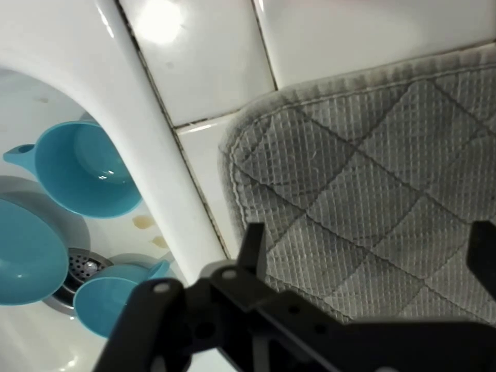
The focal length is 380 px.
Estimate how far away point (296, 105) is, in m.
0.183
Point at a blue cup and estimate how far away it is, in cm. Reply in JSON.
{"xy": [74, 163], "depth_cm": 36.8}
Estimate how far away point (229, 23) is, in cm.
17.2
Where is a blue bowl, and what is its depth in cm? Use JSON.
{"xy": [17, 257], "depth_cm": 42.3}
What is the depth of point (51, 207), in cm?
41.9
